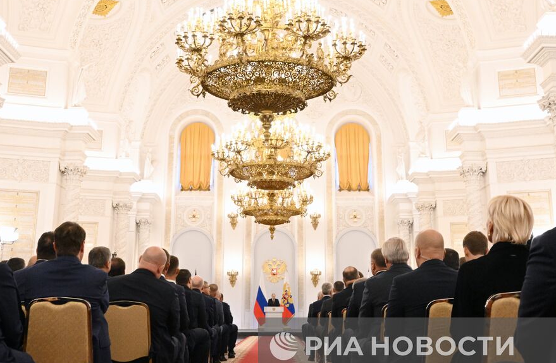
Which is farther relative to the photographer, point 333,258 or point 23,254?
point 333,258

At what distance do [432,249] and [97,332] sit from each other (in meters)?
2.30

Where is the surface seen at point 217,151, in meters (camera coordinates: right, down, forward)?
(-1.26, -0.63, 12.32)

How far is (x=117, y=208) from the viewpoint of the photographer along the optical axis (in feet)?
55.3

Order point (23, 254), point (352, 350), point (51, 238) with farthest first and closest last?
point (23, 254), point (352, 350), point (51, 238)

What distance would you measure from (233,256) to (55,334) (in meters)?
18.7

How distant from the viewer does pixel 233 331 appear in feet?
41.1

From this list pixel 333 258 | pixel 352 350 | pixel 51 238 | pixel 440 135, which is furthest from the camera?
pixel 333 258

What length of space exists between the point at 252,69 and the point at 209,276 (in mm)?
16200

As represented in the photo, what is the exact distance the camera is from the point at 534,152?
1162 cm

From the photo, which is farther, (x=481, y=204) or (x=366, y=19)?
(x=366, y=19)

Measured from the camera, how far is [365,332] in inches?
199

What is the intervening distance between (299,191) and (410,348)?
36.8 ft

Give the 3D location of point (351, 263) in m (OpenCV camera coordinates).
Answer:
(2.73, 3.05, 22.21)

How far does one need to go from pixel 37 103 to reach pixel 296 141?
5600 millimetres

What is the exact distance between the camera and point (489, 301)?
261 centimetres

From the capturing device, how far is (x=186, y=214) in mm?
22535

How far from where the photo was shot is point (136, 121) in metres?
19.7

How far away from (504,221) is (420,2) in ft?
45.3

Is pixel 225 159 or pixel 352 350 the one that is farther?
pixel 225 159

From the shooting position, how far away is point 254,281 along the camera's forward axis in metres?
22.1

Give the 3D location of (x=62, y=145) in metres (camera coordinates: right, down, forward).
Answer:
(-4.61, -0.77, 12.48)

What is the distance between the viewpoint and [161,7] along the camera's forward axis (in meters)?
17.2
